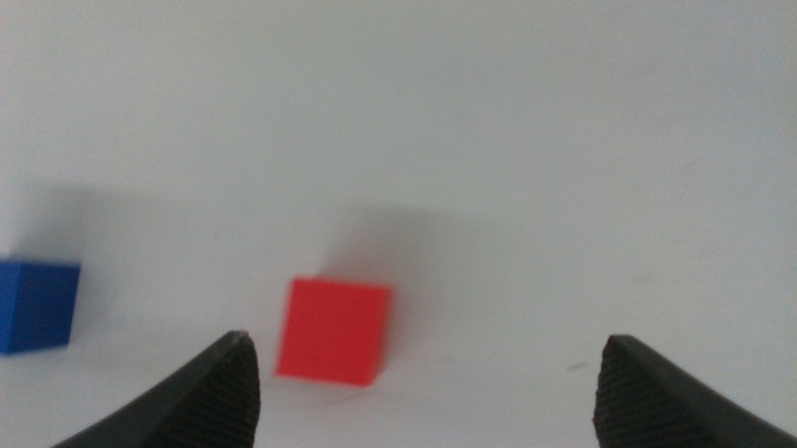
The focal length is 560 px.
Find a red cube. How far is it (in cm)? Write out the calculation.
Location: (333, 330)
Edge pixels: (328, 382), (342, 279)
Span in the image = √((342 − 328)² + (382 − 279)²) = 104 px
Physical span ≈ 4.8 cm
Distance = focal length × physical span / span in the image = 560 × 4.8 / 104 = 25.8 cm
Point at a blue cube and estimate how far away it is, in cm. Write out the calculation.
Location: (39, 305)
Edge pixels: (39, 261), (39, 350)
Span in the image = 350 − 261 = 89 px
Physical span ≈ 5.2 cm
Distance = focal length × physical span / span in the image = 560 × 5.2 / 89 = 32.7 cm
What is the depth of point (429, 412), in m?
0.320
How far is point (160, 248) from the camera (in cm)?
34.4
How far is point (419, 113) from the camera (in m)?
0.340
